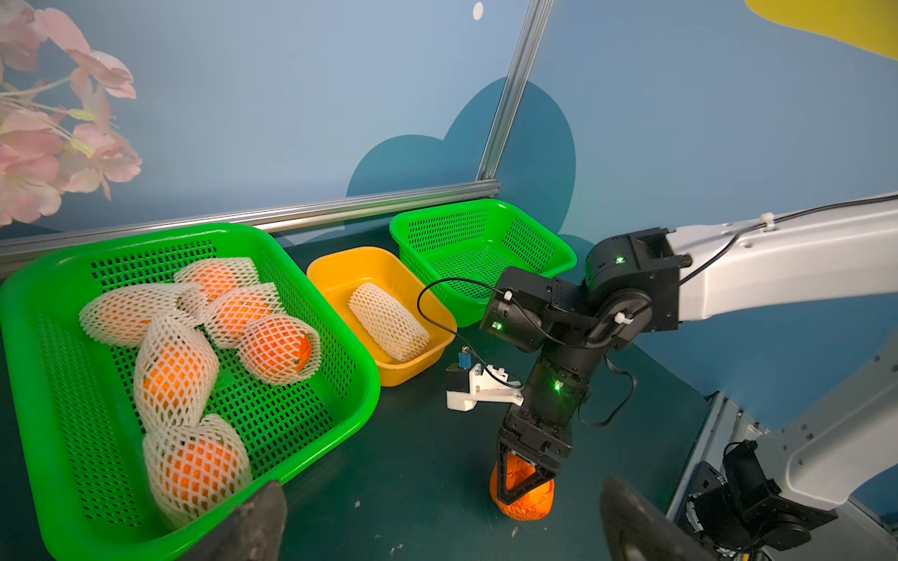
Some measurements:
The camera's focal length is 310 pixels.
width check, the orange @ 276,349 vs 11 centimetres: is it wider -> No.
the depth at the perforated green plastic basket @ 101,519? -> 24.2 centimetres.
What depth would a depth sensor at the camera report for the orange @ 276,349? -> 36.7 centimetres.
